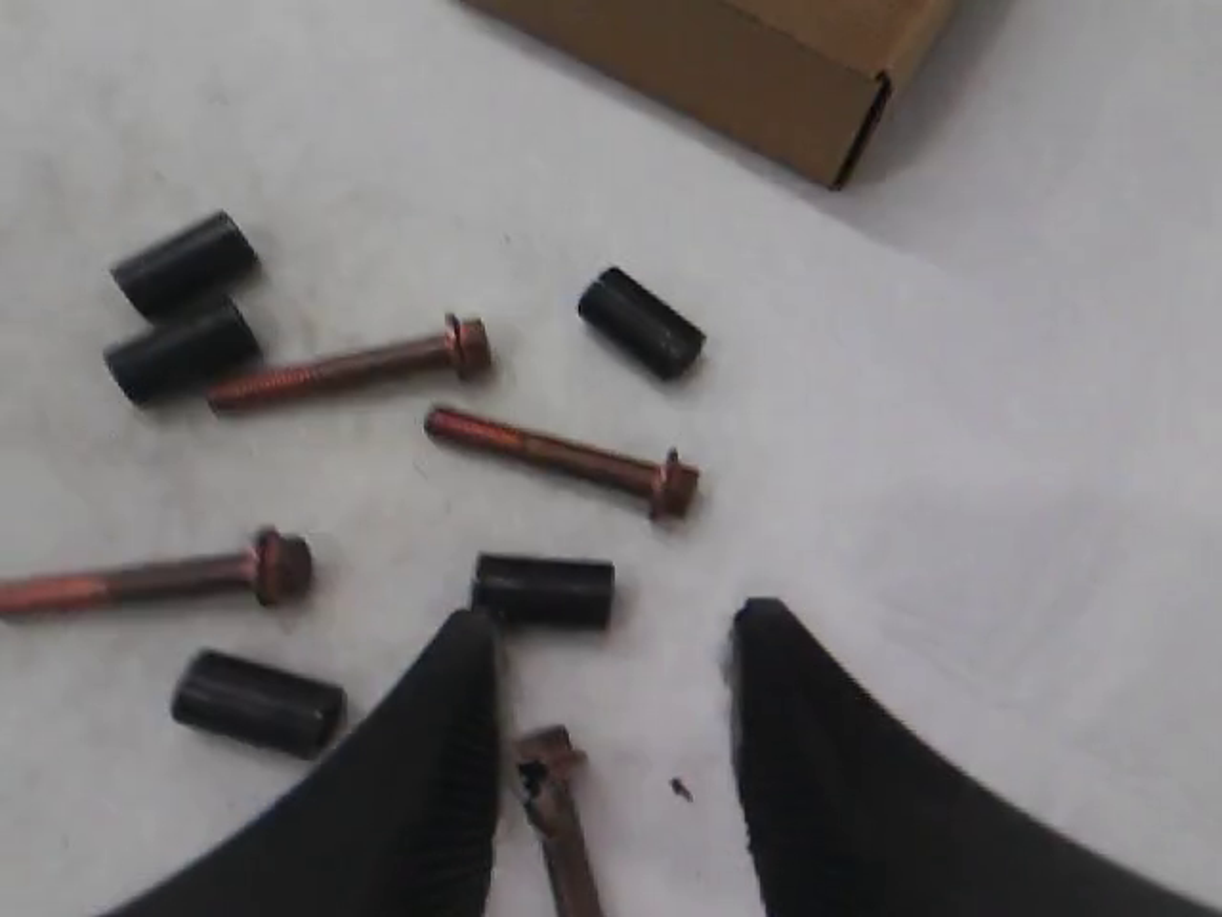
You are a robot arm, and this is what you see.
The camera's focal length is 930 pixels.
- Please work out how wide the sleeve is.
- 1.5cm.
- Estimate how far from the lens the sleeve is.
- 21.8cm.
- Check the length of the sleeve.
- 3.3cm.
